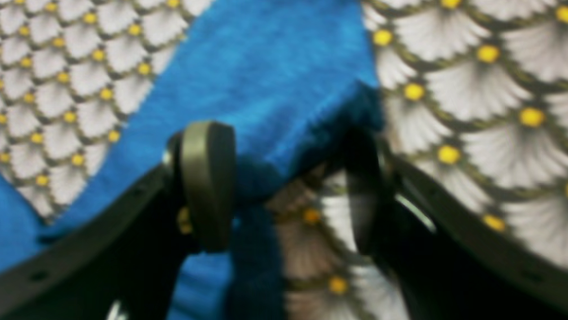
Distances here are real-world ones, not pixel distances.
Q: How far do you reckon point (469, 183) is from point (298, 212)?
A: Around 6.3cm.
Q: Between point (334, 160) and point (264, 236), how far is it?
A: Approximately 4.2cm.
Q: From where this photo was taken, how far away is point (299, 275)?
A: Around 11.9cm.
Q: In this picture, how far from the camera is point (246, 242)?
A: Around 12.6cm.
